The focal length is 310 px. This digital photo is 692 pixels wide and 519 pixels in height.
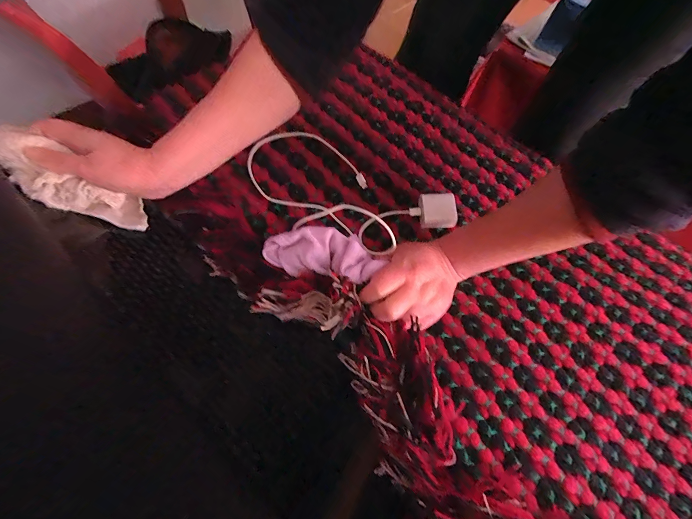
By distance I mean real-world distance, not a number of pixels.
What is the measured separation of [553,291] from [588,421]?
0.14 metres

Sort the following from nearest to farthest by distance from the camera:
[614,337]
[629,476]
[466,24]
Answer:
[629,476] → [614,337] → [466,24]

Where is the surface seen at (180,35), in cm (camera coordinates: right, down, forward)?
(-34.9, -47.3, 65.2)

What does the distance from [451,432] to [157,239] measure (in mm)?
399

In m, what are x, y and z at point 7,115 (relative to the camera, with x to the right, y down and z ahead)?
(-0.702, -0.299, 0.639)

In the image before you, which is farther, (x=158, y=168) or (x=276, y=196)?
(x=276, y=196)

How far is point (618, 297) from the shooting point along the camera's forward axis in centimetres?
37.6

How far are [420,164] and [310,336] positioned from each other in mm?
290

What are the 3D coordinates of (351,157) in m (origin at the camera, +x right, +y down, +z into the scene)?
(0.009, -0.151, 0.457)

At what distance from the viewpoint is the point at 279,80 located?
32.9 centimetres

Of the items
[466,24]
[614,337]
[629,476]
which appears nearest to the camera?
[629,476]

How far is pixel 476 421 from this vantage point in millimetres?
309

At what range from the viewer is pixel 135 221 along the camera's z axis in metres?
0.39

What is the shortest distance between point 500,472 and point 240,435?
0.830 feet

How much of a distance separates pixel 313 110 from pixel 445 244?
0.29 m

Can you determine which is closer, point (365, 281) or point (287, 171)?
point (365, 281)

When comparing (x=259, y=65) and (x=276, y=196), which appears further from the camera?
(x=276, y=196)

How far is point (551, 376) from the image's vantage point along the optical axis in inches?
13.34

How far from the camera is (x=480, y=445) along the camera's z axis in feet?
0.98

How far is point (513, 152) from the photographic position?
0.46m

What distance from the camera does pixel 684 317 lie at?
1.216 feet

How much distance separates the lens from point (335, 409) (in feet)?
1.06

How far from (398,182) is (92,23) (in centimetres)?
71.5
